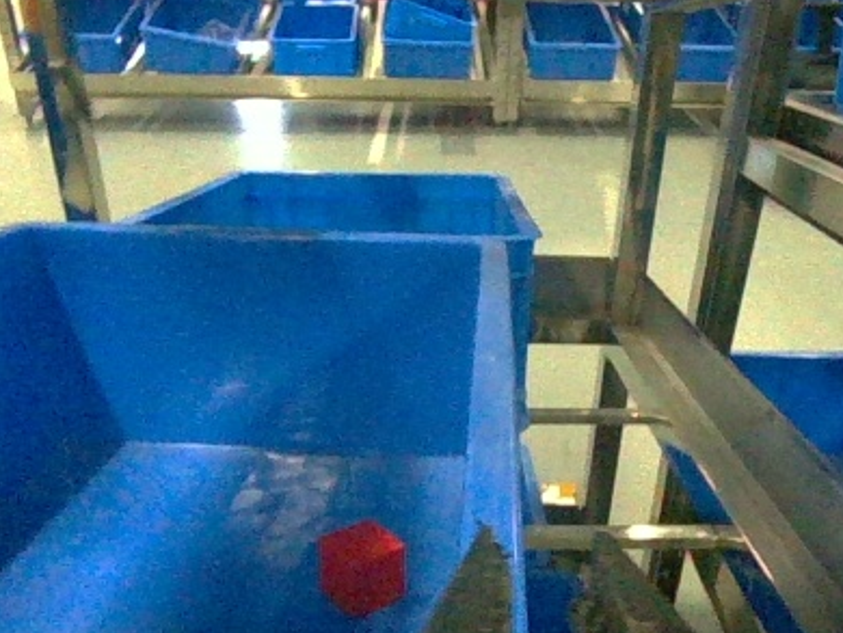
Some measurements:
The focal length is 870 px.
[request] answer left or right: which way must the big blue crate at (61,452) move to be horizontally centred in the image?
[reply] Right.
[request] To bring the red block at (364,580) to the big blue crate at (61,452), should the robot move it toward the left or the right side of the image?
[reply] Left.
[request] In the image, is the big blue crate at (61,452) down or up with respect to the red block at (364,580)?
[reply] Up.
[request] Is the red block at (364,580) slimmer than 120mm?
[reply] Yes.
